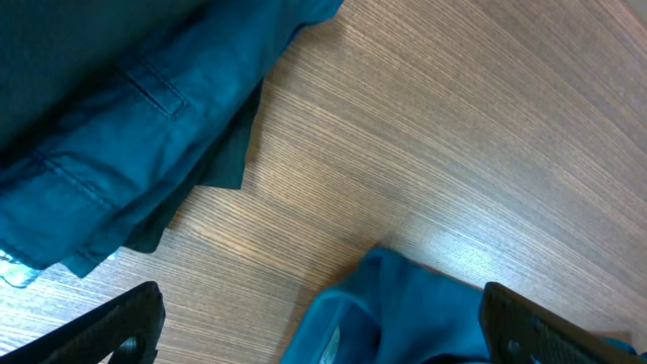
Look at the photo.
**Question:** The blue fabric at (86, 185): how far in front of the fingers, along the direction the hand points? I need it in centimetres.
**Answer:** approximately 6.9 centimetres

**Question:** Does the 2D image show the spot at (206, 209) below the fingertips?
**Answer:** no

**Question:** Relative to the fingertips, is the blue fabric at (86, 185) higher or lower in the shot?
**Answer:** higher

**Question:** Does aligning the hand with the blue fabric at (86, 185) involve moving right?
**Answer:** no

